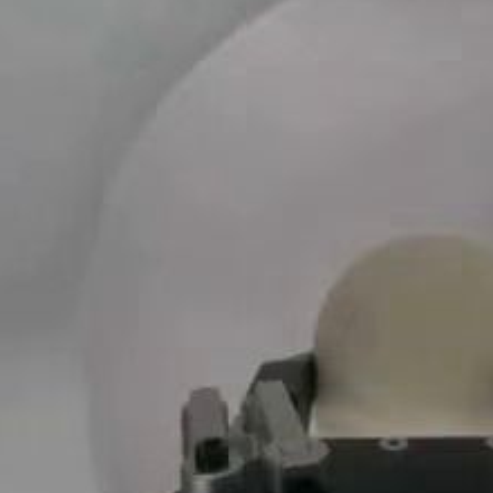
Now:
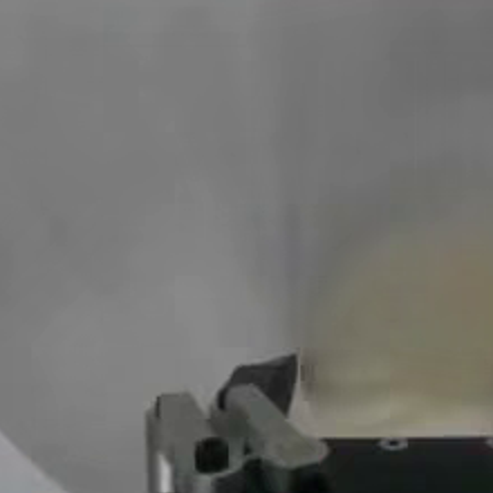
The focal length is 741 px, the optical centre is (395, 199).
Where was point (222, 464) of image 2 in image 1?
on the gripper
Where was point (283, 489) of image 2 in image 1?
on the gripper
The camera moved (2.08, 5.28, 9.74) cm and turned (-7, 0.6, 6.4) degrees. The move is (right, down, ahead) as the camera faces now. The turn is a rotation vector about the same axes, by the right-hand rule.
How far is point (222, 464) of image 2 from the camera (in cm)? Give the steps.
Match in image 1: it moves with the camera, so can't triangulate
Depth by eye ~ 15.3 cm
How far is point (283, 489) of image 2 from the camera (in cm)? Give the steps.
Match in image 1: it moves with the camera, so can't triangulate
Depth by eye ~ 14.7 cm
